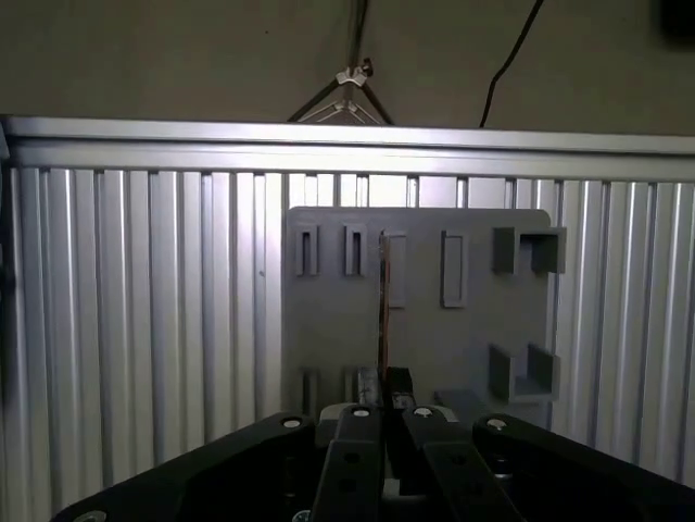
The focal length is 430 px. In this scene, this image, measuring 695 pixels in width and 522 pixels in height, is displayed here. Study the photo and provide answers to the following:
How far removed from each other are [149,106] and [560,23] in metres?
1.075

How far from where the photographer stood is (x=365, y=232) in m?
0.306

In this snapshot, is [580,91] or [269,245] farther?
[580,91]

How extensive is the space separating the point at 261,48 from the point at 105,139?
0.860 meters

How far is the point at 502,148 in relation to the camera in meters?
0.337

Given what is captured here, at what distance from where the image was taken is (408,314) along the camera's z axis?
1.091 ft

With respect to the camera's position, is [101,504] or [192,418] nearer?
[101,504]

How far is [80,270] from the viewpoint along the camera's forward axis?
0.325 metres

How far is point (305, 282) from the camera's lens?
32.7 centimetres

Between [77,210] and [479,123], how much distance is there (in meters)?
1.008

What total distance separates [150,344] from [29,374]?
9.5 centimetres

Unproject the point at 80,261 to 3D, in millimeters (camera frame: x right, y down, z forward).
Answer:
(-204, -3, 325)

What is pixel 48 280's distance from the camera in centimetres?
32.5

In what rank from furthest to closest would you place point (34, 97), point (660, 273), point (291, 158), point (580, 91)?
point (580, 91)
point (34, 97)
point (660, 273)
point (291, 158)

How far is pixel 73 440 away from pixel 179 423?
84 mm

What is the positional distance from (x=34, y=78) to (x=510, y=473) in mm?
1331

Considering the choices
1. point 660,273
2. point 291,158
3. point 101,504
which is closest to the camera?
point 101,504

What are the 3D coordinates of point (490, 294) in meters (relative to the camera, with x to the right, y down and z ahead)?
(0.111, 0.022, 0.336)

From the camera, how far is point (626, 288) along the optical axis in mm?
352

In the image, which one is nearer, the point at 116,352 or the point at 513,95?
the point at 116,352

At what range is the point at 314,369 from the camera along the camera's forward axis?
33.2 cm

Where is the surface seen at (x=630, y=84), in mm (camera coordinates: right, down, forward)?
(753, -485, 1134)

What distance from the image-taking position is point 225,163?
32.5cm
